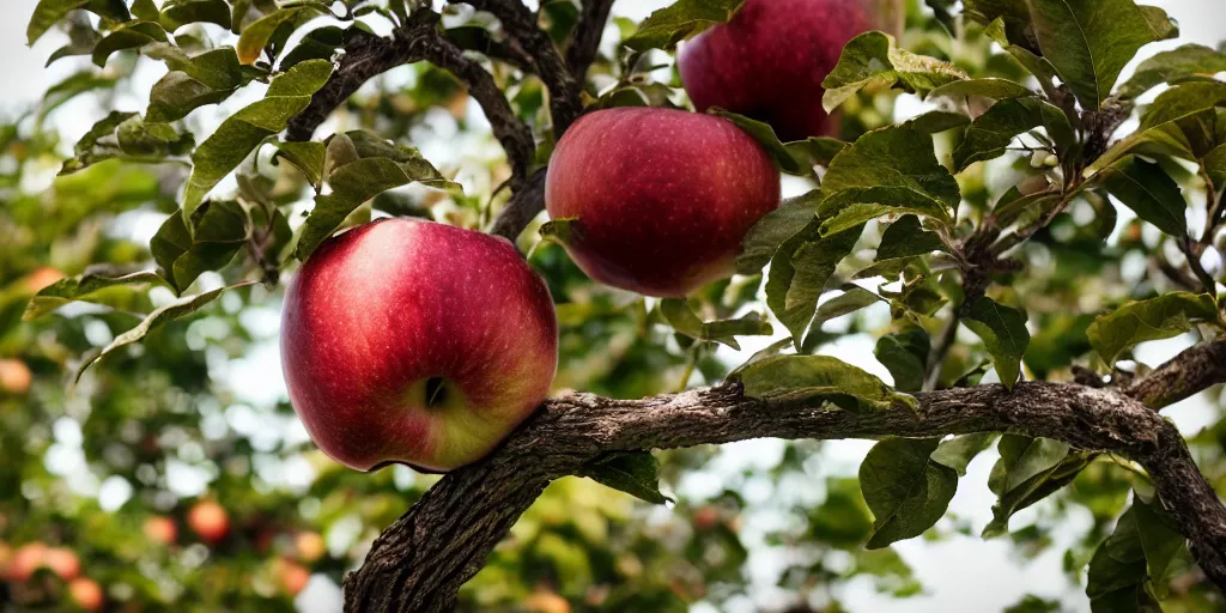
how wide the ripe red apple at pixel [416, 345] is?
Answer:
80 millimetres
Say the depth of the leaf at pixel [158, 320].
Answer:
447 millimetres
